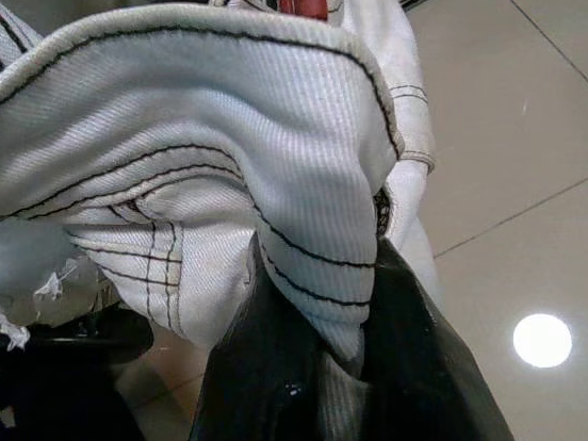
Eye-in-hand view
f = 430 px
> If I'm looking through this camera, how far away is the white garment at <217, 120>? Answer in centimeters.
About 7 cm.
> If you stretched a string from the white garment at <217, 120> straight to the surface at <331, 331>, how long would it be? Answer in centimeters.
About 4 cm apart.
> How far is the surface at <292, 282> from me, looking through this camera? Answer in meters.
I'd estimate 0.06 m.
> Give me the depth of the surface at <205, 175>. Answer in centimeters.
Close to 9 cm.
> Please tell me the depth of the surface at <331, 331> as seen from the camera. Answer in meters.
The depth is 0.06 m.
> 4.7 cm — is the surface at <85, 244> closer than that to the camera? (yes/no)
No
